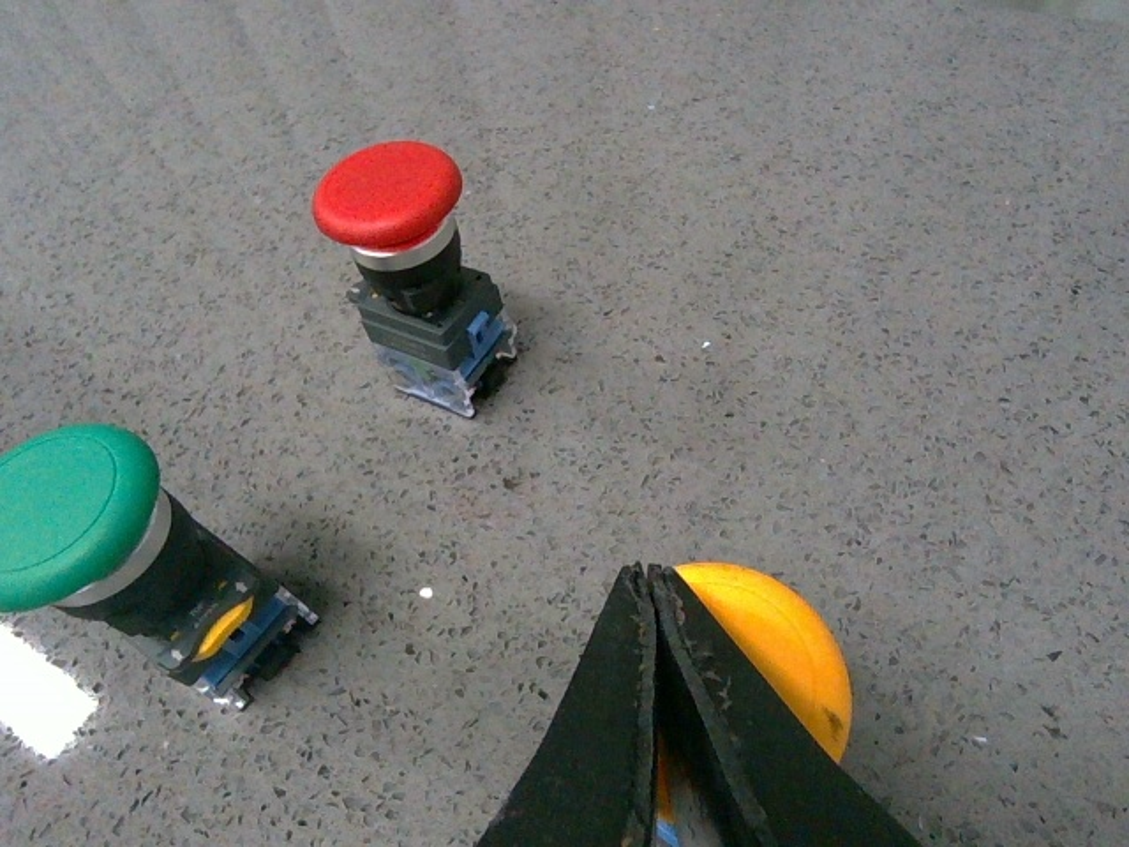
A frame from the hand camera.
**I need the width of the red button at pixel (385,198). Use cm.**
3.5 cm.

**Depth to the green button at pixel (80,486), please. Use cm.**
13.2 cm.

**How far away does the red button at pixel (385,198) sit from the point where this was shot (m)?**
0.166 m.

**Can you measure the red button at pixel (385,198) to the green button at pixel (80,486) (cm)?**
8.9 cm.

